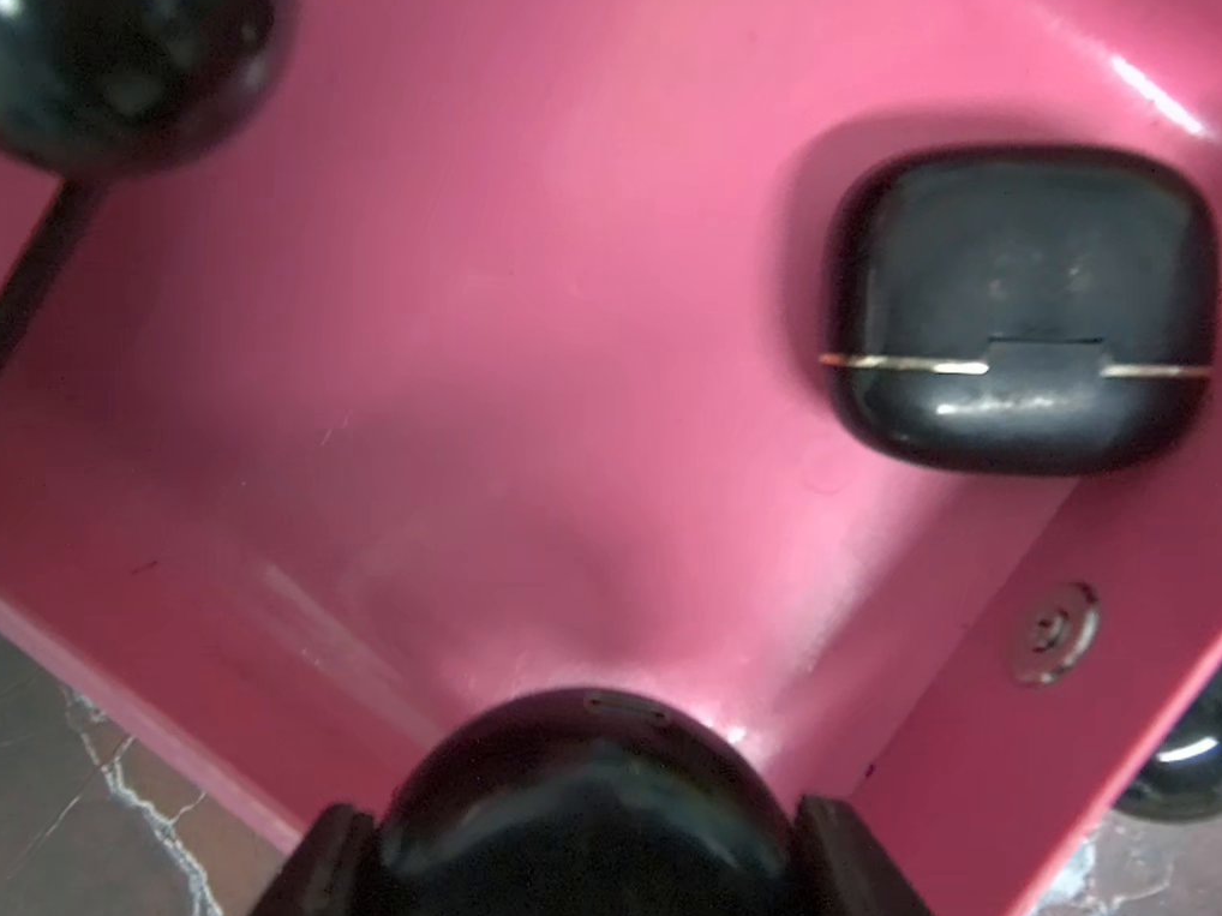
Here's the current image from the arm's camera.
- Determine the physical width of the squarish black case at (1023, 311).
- The width of the squarish black case at (1023, 311) is 4.9 cm.
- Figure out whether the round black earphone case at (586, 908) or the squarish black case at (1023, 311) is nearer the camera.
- Weighing the squarish black case at (1023, 311) against the round black earphone case at (586, 908) for camera distance, the nearer is the round black earphone case.
